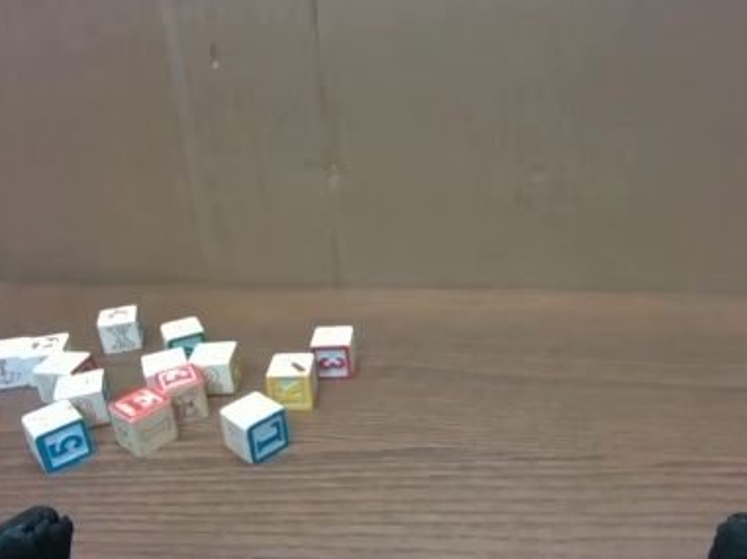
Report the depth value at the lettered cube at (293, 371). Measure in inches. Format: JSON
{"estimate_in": 17.5}
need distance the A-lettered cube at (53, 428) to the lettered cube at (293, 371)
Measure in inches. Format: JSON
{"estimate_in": 6.1}
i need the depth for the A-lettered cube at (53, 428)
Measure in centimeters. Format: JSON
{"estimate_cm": 39.9}
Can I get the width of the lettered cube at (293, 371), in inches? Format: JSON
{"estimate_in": 1.3}
